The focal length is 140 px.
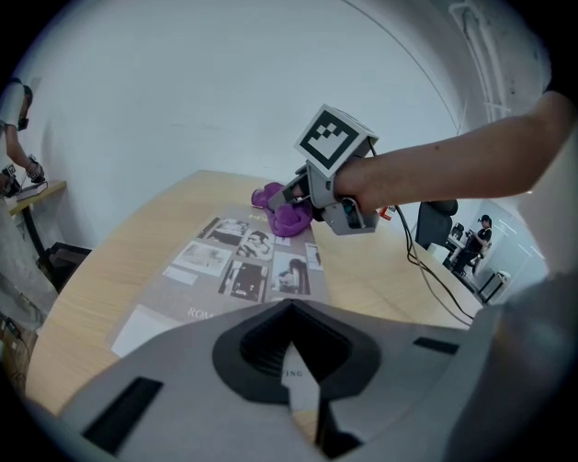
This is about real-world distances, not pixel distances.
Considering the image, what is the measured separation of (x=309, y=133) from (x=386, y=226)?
587 millimetres

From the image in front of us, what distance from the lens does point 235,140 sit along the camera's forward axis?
0.599 meters

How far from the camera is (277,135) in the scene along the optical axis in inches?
24.80

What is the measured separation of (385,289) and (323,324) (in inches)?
8.81

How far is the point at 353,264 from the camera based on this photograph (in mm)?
258

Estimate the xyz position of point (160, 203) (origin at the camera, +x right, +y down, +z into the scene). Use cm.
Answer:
(-31.5, -6.8, 26.2)

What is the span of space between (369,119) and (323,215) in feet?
3.028

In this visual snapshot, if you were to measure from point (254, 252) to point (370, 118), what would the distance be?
40.86 inches

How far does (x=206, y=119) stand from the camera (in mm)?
502

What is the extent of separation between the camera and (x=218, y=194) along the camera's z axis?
0.390m

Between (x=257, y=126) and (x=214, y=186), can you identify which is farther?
(x=257, y=126)

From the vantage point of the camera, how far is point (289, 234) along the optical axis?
216mm

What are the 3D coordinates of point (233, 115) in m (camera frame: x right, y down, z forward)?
(-0.265, -0.563, 0.527)

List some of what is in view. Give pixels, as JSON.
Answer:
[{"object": "book", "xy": [240, 264]}]

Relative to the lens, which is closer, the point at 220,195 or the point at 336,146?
the point at 336,146

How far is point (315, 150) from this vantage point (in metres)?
0.149

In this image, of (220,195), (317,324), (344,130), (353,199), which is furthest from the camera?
(220,195)

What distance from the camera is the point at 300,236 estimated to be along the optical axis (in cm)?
22.5
